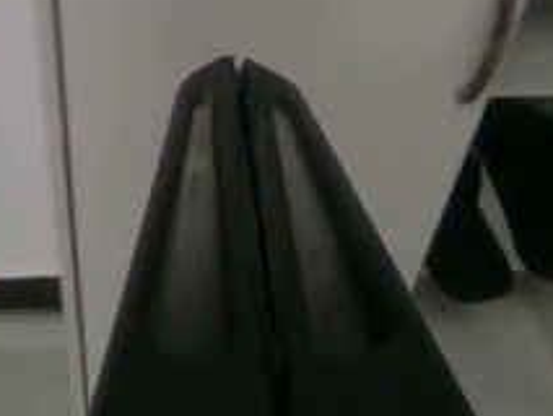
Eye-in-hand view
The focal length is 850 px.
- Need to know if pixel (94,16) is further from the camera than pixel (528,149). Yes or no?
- no
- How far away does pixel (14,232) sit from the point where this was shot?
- Pixel (14,232) sits about 962 mm away.
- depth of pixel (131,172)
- 479 mm, roughly.
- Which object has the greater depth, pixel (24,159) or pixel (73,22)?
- That's pixel (24,159).
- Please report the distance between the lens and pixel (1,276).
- Roughly 1021 mm from the viewpoint.
